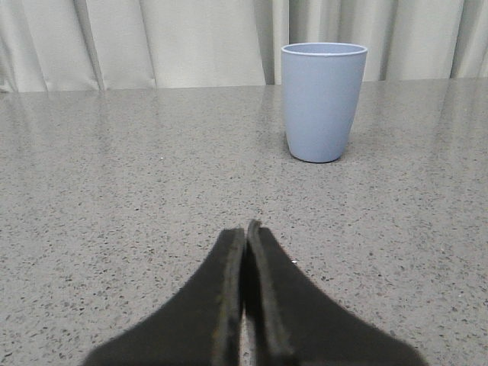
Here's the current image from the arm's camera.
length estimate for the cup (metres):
0.121
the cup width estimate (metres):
0.068
